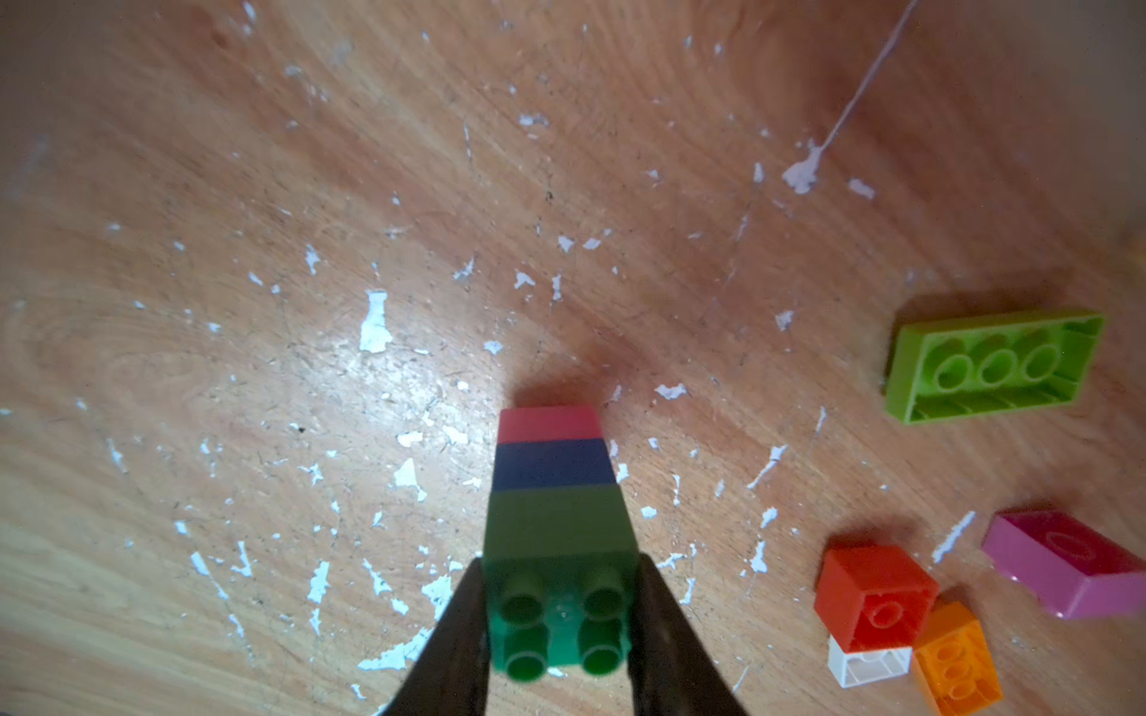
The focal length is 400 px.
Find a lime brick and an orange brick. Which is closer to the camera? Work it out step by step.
Lime brick: pixel (991, 366), depth ≈ 14.1 cm
Orange brick: pixel (954, 659), depth ≈ 18.8 cm
Depths: 14.1 < 18.8
Closer: lime brick
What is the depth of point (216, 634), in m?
0.162
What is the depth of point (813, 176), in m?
0.123
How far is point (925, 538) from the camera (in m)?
0.178
